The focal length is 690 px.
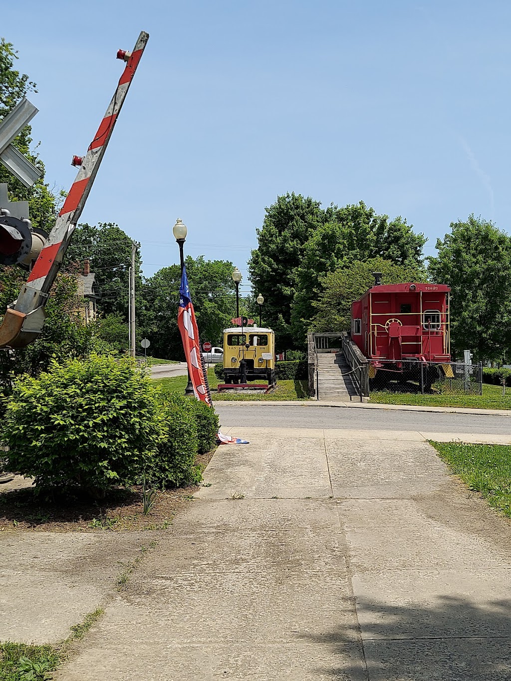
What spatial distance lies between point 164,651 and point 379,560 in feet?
8.52

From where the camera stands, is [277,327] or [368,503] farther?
[277,327]

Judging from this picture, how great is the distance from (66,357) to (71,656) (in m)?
5.23

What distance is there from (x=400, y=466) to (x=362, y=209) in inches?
1605

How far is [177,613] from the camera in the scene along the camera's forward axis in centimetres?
480

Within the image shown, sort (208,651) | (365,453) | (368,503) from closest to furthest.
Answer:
1. (208,651)
2. (368,503)
3. (365,453)

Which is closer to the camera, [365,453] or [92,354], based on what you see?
[92,354]

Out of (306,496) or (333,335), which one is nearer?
(306,496)

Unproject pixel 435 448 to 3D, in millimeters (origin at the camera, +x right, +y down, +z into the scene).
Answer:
(3398, 2030, 12906)

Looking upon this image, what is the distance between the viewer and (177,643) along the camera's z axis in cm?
427

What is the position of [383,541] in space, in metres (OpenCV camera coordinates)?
(1.27, 1.99, 6.78)

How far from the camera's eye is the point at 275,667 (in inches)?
155

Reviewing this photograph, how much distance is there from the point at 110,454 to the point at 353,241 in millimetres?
41700

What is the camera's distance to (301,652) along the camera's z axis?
4129 millimetres

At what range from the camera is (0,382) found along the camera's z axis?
331 inches

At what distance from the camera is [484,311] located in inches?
1698

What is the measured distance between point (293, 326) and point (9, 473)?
134 feet

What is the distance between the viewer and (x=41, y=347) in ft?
28.5

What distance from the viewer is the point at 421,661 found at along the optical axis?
4.01m

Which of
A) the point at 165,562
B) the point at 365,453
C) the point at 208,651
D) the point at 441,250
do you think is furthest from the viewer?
the point at 441,250

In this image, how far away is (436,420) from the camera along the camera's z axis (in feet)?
59.2

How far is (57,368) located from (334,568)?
4.01 metres

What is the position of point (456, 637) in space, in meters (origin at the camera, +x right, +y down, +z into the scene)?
(1.28, 1.89, 4.35)
